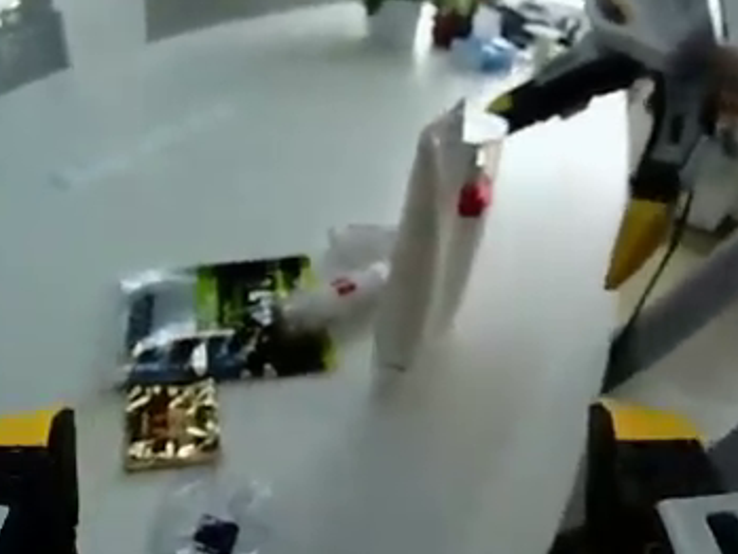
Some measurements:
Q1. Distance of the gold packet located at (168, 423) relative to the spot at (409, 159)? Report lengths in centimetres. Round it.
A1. 41 centimetres

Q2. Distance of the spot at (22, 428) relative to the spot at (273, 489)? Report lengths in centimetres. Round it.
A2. 18 centimetres

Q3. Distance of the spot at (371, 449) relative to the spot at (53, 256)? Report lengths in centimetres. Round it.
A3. 33 centimetres

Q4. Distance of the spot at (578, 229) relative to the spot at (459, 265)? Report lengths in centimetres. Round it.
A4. 26 centimetres

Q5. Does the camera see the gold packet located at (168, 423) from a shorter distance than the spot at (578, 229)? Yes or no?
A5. Yes

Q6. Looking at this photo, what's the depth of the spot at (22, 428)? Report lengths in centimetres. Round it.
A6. 8 centimetres

